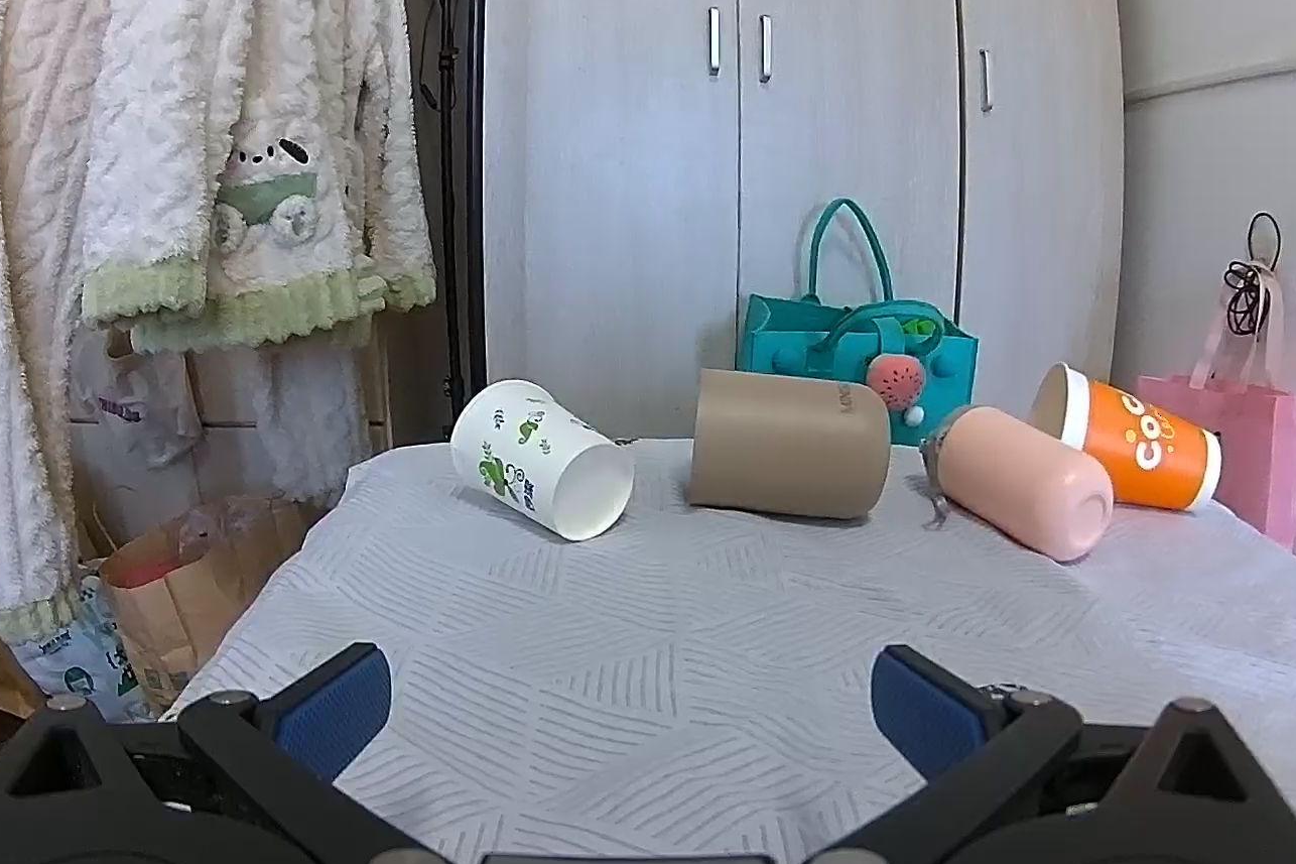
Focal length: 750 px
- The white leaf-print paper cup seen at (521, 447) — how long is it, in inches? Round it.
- 4 inches
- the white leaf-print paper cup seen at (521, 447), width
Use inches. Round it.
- 2 inches
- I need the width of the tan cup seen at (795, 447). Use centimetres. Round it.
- 7 centimetres
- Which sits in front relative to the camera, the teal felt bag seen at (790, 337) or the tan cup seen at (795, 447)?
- The tan cup
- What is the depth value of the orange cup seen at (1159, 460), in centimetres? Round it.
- 40 centimetres
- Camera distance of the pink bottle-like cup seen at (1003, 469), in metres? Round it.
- 0.37 metres
